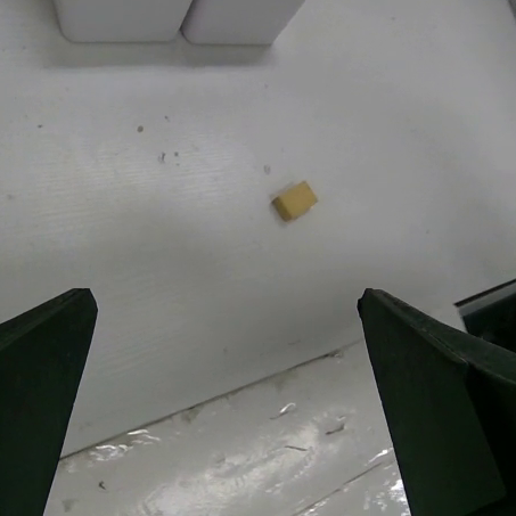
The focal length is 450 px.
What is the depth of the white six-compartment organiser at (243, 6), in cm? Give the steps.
Actual size ~ 18.8 cm
Edges: (56, 6), (300, 6)
Size in pixels = 300 - 56 = 244 px
Depth = focal length * actual size / size in pixels = 450 * 18.8 / 244 = 34.7 cm
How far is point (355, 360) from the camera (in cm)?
36.3
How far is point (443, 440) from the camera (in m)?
0.090
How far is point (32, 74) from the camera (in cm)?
31.4
